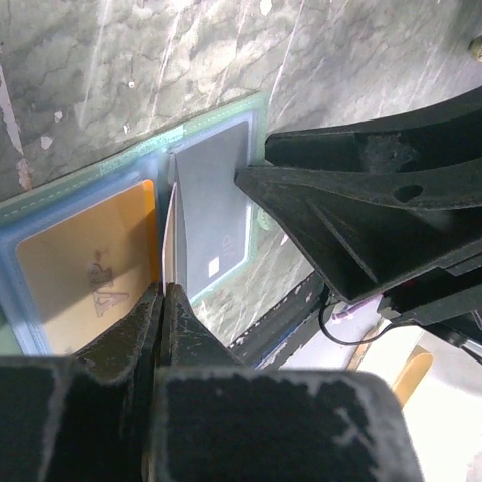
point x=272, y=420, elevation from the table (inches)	4
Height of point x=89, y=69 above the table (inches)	0
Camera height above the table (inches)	4
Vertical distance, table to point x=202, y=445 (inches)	4
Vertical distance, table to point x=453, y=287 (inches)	4
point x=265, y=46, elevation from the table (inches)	0
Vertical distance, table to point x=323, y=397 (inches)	4
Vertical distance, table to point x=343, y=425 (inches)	4
